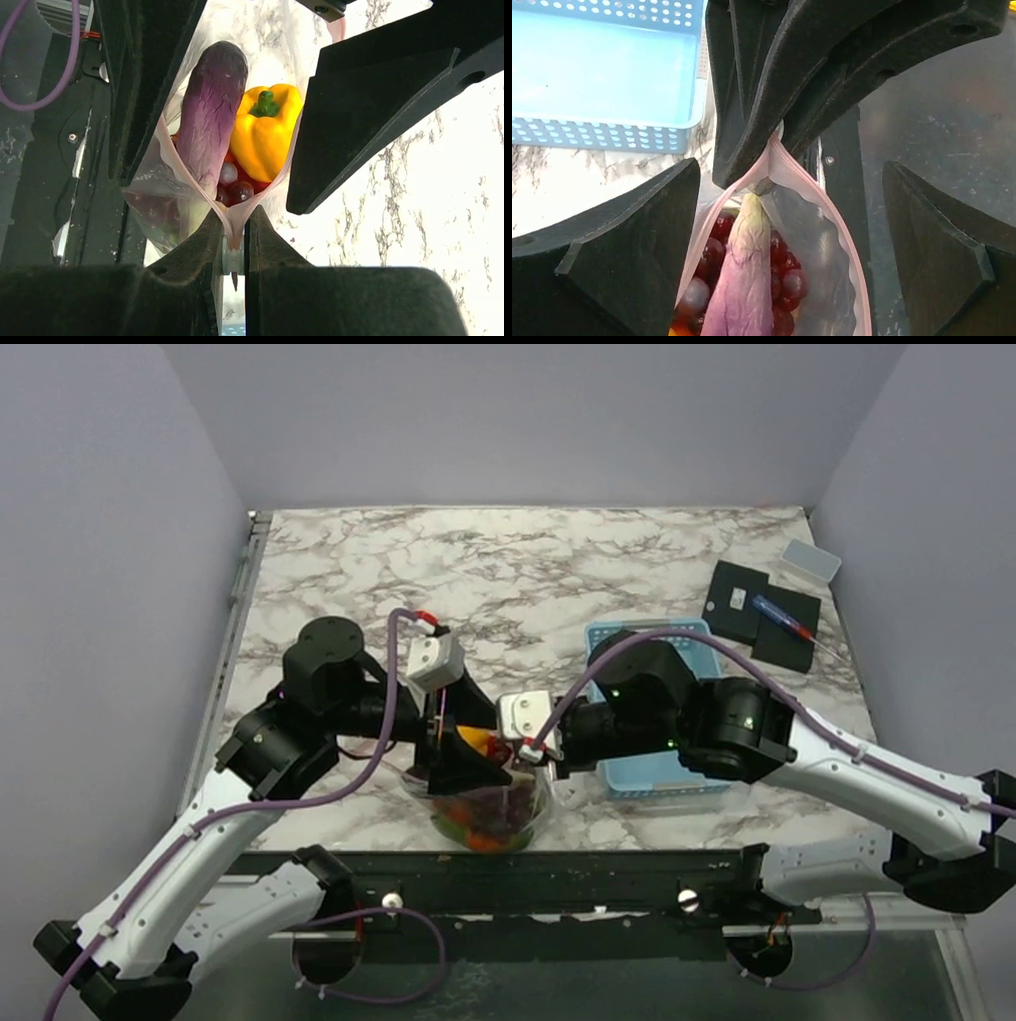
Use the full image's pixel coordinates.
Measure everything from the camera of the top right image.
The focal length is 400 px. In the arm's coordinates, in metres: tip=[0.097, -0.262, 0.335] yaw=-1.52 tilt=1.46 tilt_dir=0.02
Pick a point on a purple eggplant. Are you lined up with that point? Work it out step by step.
Purple eggplant: pixel (734, 296)
Where the gripper would land, going straight down: (783, 182)
Offset right in the picture: about -0.010 m
Offset up in the picture: about -0.033 m
Picture right, in the arm's axes = (cos(yaw), sin(yaw)) = (cos(-1.52), sin(-1.52)) = (0.051, -0.999)
Picture up, in the arm's axes = (-sin(yaw), cos(yaw)) = (0.999, 0.051)
Move = offset right * picture right + offset up * picture up = -0.010 * (0.051, -0.999) + (-0.033) * (0.999, 0.051) = (-0.033, 0.008) m
Target = tip + move = (0.097, -0.262) + (-0.033, 0.008) = (0.064, -0.254) m
Distance to move = sqrt((-0.033)^2 + 0.008^2) = 0.034 m
Lined up (within 0.02 m)? 0.034 >= 0.02, so no
